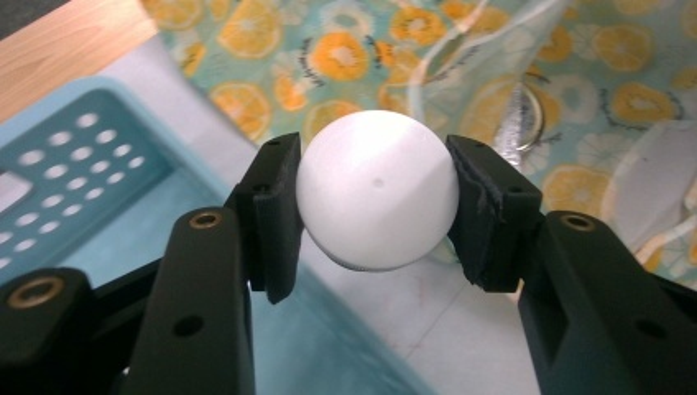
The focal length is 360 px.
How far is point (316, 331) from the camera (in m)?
0.215
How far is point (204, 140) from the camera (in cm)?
25.6
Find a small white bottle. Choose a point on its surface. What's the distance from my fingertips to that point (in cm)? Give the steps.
Where the fingertips would meet: at (364, 182), depth: about 10.8 cm
Small white bottle: at (377, 198), depth: about 7.6 cm
Forward = object depth - fingertip depth = 7.6 - 10.8 = -3.2 cm
Right of the fingertips: about 0.1 cm
Down from the fingertips: about 0.5 cm
Straight-line distance = sqrt(forward^2 + right^2 + down^2) = sqrt((-3.2)^2 + 0.1^2 + 0.5^2) = 3.2 cm
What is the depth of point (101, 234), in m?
0.226
